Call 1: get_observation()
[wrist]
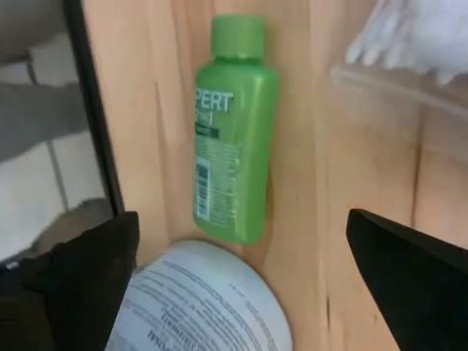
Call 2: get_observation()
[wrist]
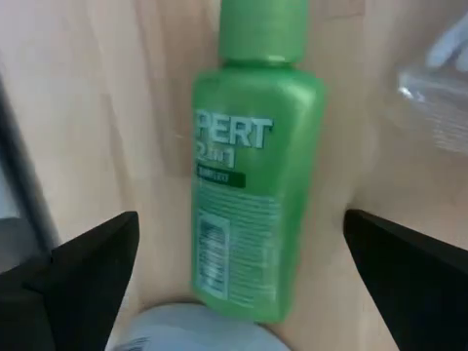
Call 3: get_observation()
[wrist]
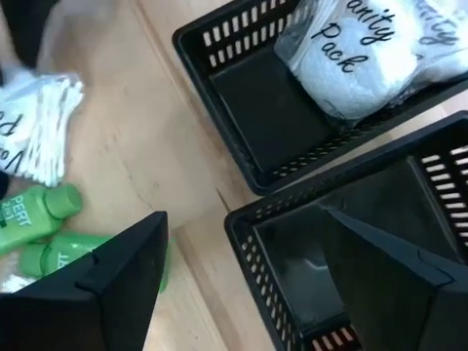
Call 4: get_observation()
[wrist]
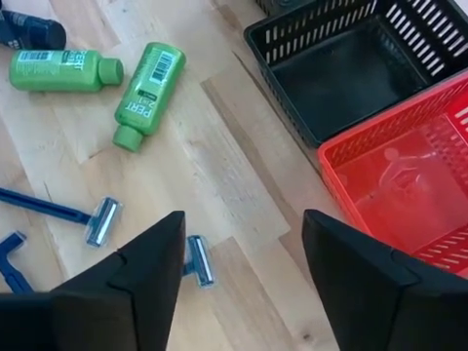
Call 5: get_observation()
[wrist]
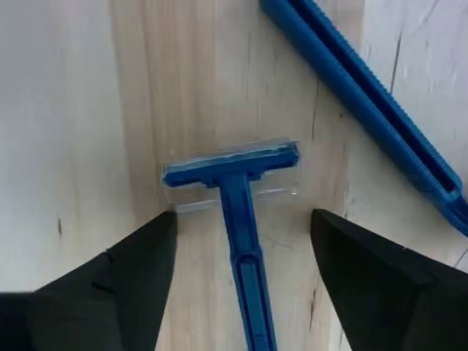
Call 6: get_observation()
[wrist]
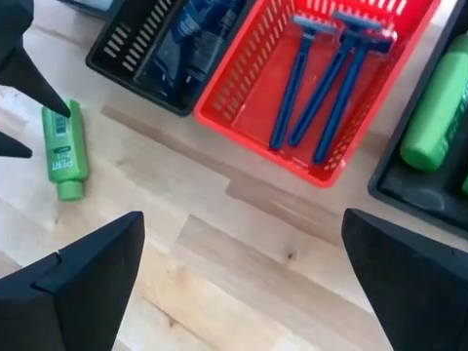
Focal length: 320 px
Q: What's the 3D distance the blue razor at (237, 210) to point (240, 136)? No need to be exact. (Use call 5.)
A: roughly 2 centimeters
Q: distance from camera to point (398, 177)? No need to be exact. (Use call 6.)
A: roughly 25 centimeters
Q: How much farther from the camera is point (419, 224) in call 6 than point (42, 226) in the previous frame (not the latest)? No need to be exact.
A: 15 centimeters
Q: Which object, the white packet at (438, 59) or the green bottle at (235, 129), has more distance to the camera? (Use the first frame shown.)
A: the green bottle
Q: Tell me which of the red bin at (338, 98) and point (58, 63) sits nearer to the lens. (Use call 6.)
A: the red bin at (338, 98)
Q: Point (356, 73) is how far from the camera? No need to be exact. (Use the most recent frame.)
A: roughly 26 centimeters
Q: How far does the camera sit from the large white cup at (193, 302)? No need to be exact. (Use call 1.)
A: roughly 16 centimeters
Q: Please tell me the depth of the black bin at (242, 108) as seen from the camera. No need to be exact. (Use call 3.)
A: roughly 24 centimeters
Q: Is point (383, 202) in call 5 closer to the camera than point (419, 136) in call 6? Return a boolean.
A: true
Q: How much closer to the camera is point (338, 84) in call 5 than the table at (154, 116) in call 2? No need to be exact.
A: 2 centimeters
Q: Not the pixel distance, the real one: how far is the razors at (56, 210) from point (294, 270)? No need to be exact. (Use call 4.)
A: roughly 20 centimeters
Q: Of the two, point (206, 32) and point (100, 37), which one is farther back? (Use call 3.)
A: point (100, 37)
